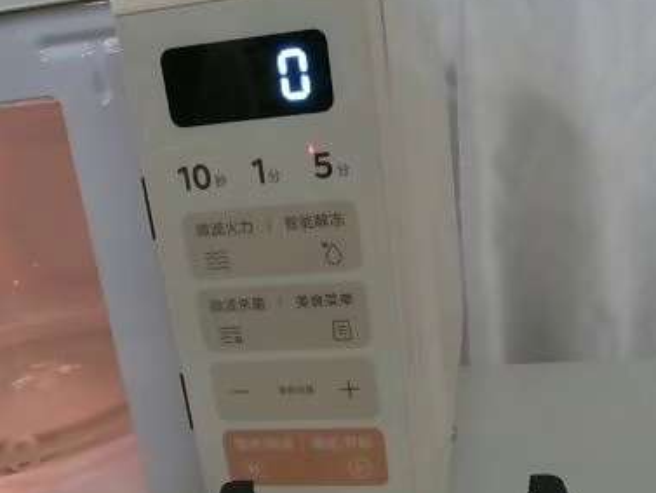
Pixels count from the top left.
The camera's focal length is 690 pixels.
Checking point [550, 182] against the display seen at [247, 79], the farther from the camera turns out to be point [550, 182].
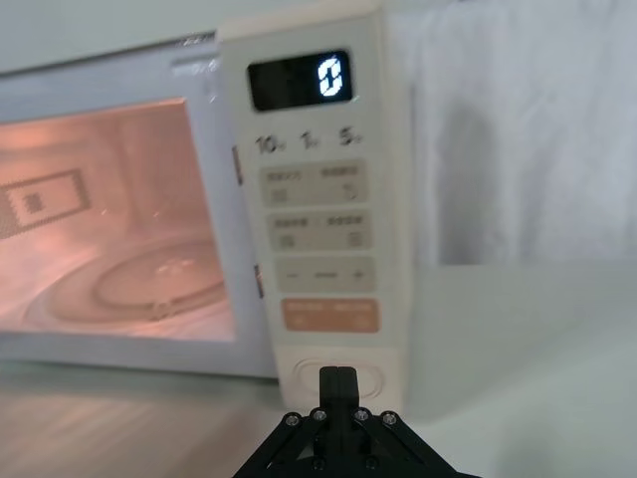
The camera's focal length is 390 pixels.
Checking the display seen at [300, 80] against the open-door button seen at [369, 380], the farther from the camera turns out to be the open-door button.
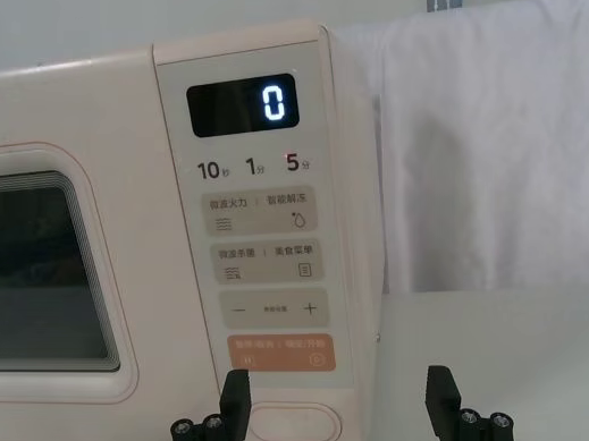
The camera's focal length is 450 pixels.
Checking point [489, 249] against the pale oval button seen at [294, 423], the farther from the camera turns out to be point [489, 249].
